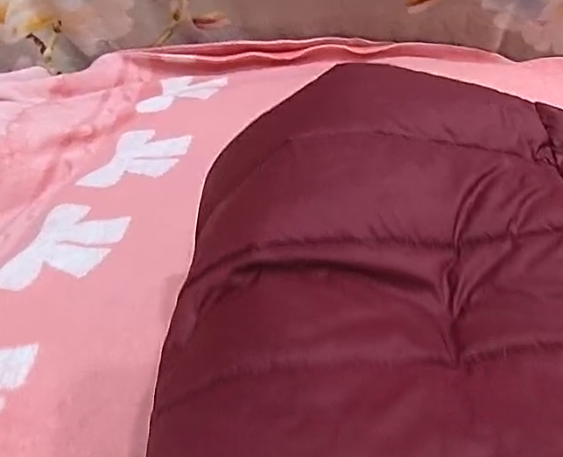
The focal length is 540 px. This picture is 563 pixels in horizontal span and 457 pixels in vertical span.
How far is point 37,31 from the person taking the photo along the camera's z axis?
0.645 meters

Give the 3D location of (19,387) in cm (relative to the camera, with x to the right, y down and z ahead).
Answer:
(-14.7, 8.2, 26.5)

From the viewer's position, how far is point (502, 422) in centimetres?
12.2

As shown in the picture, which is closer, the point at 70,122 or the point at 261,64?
the point at 70,122

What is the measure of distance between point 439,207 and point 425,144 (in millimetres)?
38

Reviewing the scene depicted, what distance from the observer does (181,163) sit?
0.496 meters

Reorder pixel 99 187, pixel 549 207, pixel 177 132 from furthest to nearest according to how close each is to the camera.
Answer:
pixel 177 132 > pixel 99 187 > pixel 549 207

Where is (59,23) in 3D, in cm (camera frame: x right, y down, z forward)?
(-29.1, -28.8, 64.5)

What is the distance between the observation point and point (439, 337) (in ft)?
0.483

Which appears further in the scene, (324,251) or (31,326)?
(31,326)

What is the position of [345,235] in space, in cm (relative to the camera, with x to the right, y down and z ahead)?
(2.2, 0.2, 18.2)

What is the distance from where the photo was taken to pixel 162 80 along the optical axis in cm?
65.4

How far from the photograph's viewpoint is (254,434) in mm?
136

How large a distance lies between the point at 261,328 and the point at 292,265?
0.026m

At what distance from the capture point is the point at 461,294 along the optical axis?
6.31 inches

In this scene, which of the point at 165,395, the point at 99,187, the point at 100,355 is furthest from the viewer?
the point at 99,187

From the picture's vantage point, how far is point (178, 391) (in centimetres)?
16.3

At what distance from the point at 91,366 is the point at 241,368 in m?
0.157

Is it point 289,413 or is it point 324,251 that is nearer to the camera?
point 289,413

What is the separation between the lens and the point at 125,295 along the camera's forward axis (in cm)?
33.1

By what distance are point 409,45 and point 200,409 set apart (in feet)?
1.908

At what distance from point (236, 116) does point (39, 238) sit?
240mm

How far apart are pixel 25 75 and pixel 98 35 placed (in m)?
0.109
